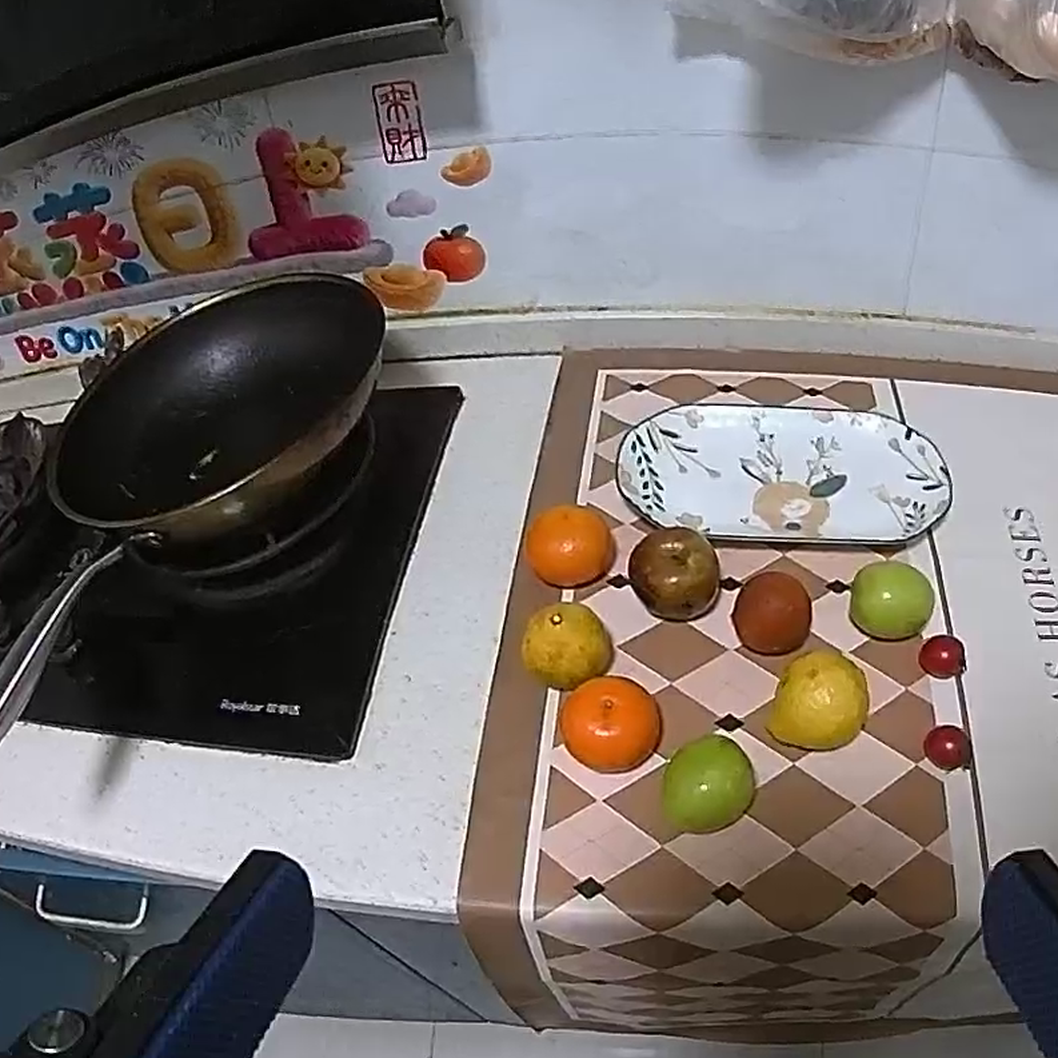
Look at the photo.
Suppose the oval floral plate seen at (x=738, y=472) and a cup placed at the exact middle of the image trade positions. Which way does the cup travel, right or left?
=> Right
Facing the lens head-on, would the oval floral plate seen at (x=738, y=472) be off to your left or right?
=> Left
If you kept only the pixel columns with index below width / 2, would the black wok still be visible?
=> Yes
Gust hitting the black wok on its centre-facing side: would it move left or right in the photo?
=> Left
